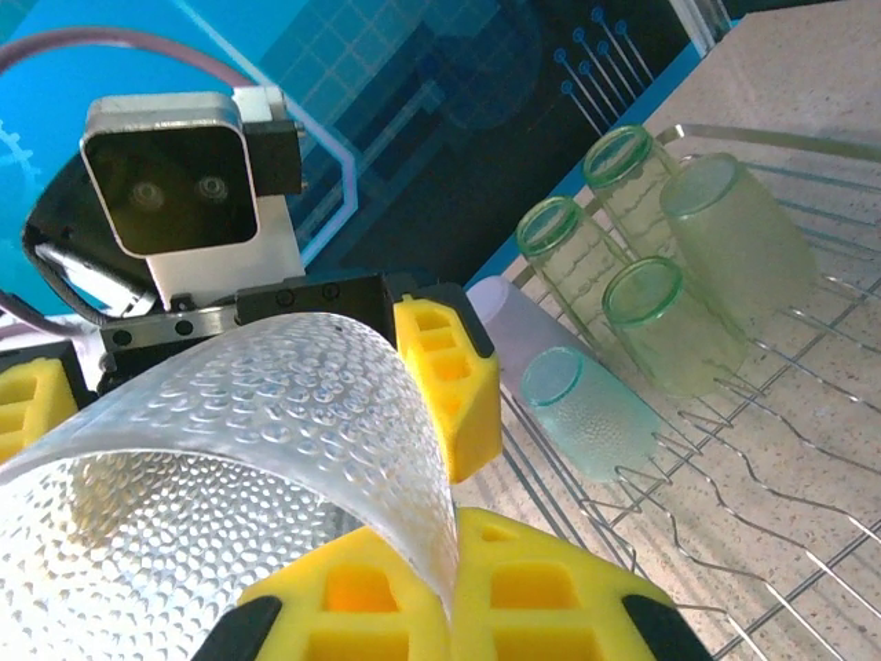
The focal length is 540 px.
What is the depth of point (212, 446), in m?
0.066
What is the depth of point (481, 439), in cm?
15.1
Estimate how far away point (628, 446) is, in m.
0.402
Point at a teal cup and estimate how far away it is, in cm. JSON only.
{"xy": [592, 405], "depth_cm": 37.9}
